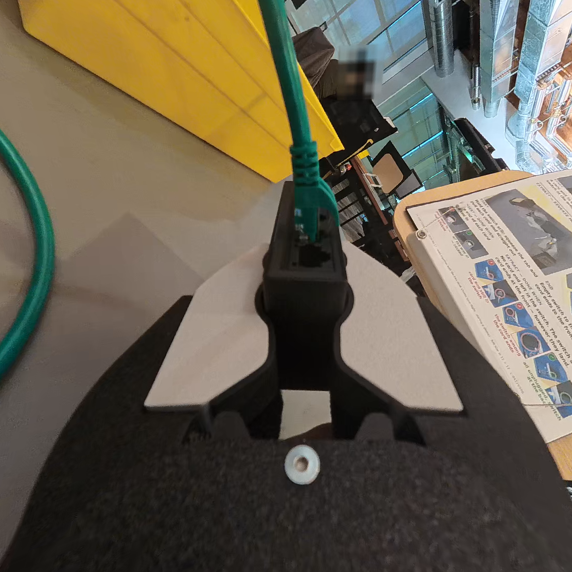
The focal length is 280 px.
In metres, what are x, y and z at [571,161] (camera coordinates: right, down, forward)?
(4.012, -1.765, 3.577)

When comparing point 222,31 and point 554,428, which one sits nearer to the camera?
point 222,31

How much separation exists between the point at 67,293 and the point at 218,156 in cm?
21.5

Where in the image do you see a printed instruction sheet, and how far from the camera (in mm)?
(538, 288), 309 mm

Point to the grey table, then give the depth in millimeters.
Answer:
[120, 207], 163 millimeters

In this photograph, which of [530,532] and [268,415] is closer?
[530,532]

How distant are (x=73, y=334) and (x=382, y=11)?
6.811 meters

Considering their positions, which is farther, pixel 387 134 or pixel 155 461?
pixel 387 134

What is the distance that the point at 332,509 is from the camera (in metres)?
0.046

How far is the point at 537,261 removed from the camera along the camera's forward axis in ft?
1.057

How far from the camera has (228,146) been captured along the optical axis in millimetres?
290

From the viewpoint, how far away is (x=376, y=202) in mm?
2317

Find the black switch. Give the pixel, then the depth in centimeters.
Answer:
(302, 286), 8.0 centimeters

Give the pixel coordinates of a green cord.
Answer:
(281, 49)

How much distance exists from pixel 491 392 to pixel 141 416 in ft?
0.255

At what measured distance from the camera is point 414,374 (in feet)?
0.225

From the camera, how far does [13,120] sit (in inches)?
5.34

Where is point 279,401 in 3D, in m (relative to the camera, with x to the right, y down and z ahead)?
(-0.003, 0.079, 0.207)

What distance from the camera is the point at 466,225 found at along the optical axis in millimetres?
350

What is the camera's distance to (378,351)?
75mm

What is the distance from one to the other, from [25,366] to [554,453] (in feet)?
1.272
